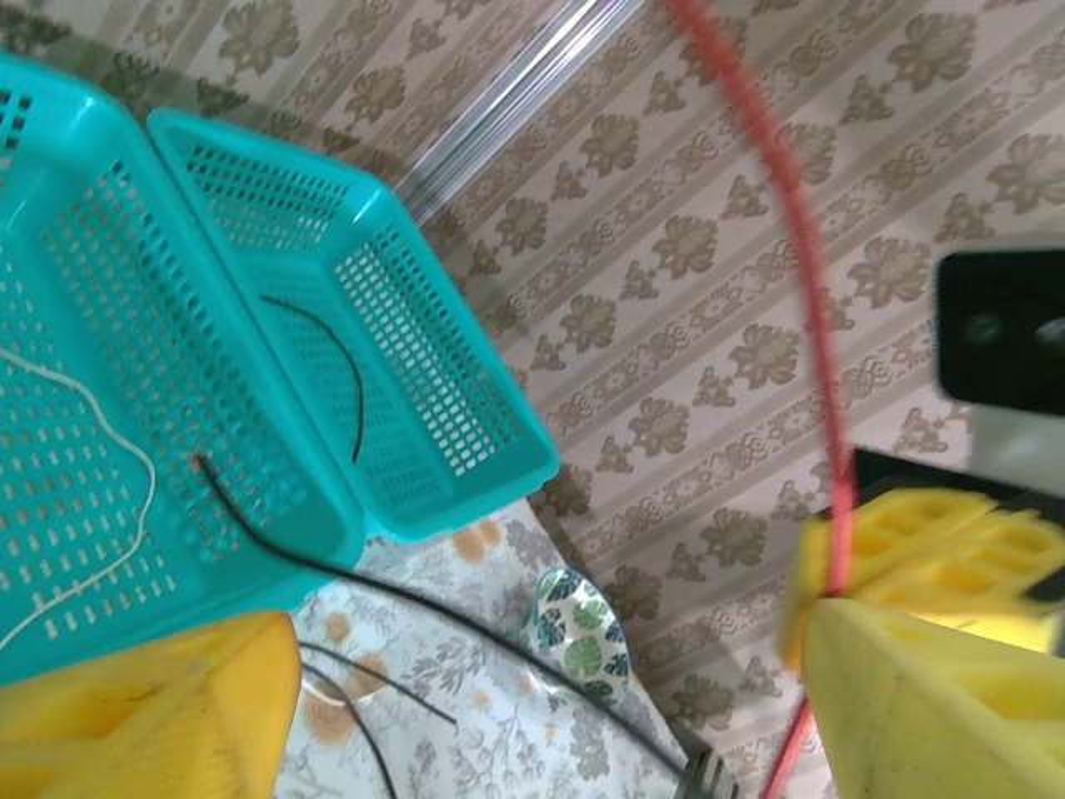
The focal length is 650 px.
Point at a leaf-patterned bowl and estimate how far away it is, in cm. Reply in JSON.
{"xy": [571, 628], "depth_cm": 60.9}
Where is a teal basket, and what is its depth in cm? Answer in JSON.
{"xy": [430, 431], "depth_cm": 63.2}
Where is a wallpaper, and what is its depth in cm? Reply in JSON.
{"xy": [619, 250], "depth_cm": 71.1}
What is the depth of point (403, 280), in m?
0.64
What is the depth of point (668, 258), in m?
0.69
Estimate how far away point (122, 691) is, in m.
0.07
